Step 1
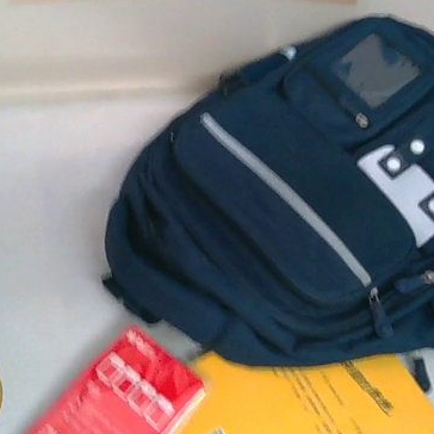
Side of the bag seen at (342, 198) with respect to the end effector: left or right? Right.
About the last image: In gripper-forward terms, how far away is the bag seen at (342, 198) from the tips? 33.5 centimeters.
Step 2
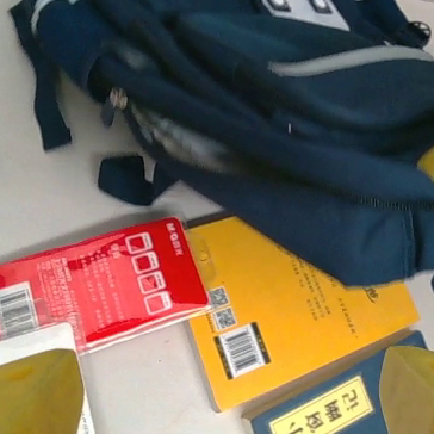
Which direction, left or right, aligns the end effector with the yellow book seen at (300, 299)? Right.
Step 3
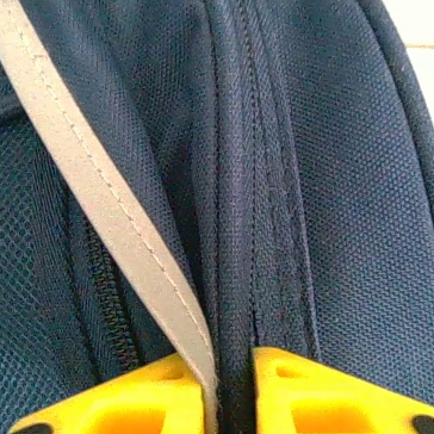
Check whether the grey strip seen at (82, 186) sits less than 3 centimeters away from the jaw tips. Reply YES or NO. NO.
